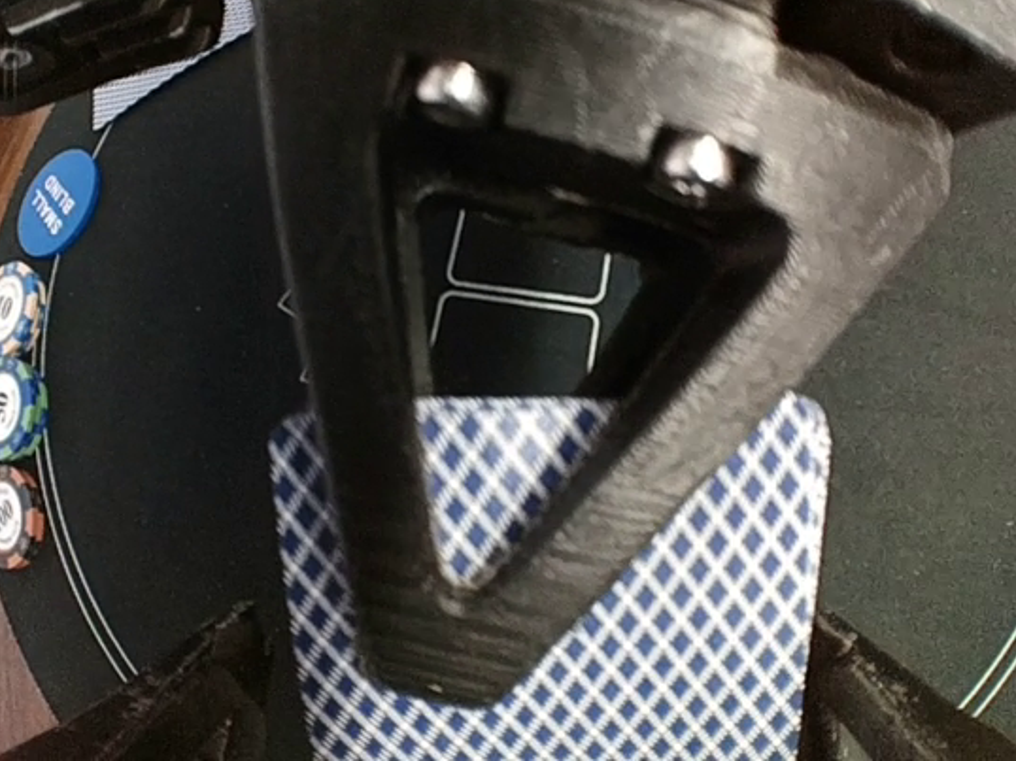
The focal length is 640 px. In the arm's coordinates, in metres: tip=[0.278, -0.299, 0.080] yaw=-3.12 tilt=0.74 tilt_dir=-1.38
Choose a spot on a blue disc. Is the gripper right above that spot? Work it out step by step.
Blue disc: pixel (63, 193)
Where the gripper would land: (526, 656)
Error right in the image ≈ -0.202 m
Error up in the image ≈ 0.137 m
Image right, in the arm's axes = (cos(yaw), sin(yaw)) = (cos(-3.12), sin(-3.12)) = (-1.000, -0.022)
Image up, in the arm's axes = (-sin(yaw), cos(yaw)) = (0.022, -1.000)
Move = error right * image right + error up * image up = -0.202 * (-1.000, -0.022) + 0.137 * (0.022, -1.000) = (0.205, -0.133) m
Goal = tip + move = (0.278, -0.299) + (0.205, -0.133) = (0.483, -0.432) m
Length of the move = sqrt(0.205^2 + (-0.133)^2) = 0.244 m
Lined up (within 0.02 m)? 0.244 >= 0.02, so no
